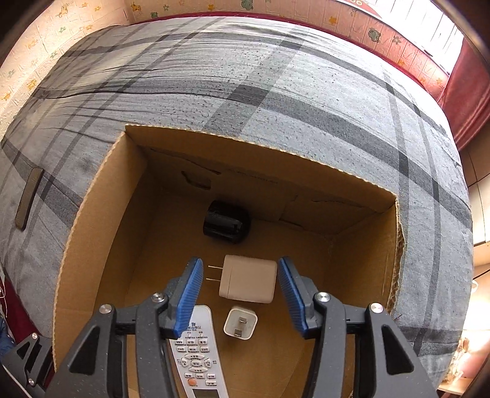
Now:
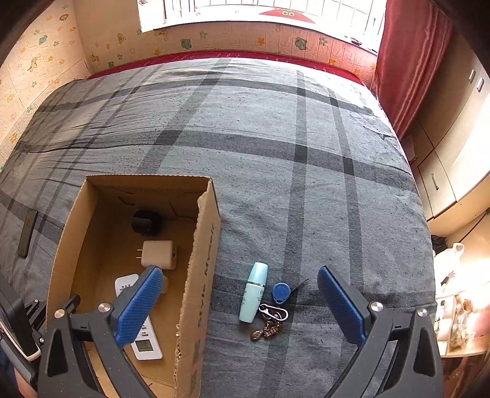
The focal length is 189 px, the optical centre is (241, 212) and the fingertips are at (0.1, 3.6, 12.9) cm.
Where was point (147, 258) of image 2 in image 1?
[233, 288]
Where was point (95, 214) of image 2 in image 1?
[137, 191]
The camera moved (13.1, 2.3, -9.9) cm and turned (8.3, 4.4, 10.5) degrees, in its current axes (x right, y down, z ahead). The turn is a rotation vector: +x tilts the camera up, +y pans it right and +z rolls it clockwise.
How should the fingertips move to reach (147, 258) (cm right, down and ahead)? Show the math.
In image 1: (233, 288)
Lens distortion: too large to triangulate
Depth ≈ 24.5 cm
Right of the camera ≈ -13.7 cm
Down from the camera ≈ 6.7 cm
Offset = (right, down, depth) − fingertips = (-13.7, 6.7, 24.5) − (0.1, 3.6, 12.9) = (-13.8, 3.1, 11.6) cm
Between the fingers? no
